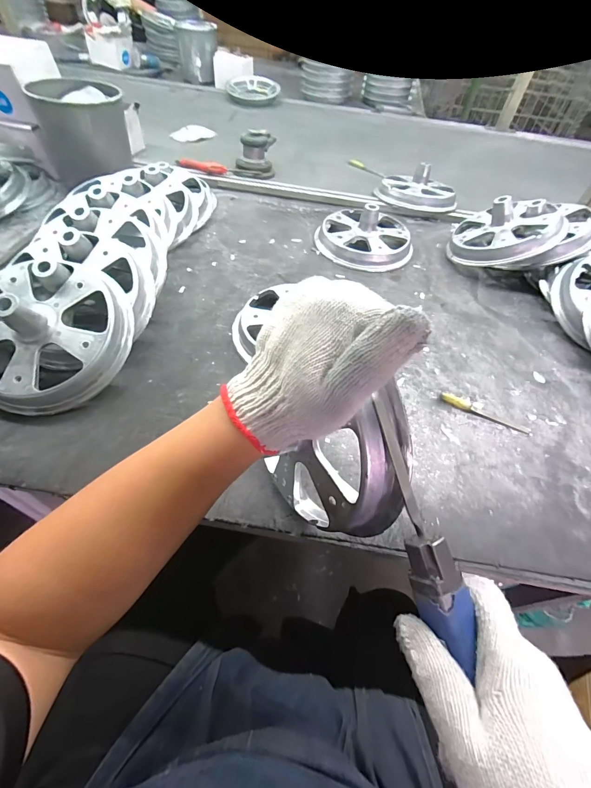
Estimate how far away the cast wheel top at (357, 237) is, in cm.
71.9
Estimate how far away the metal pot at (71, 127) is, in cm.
74.8
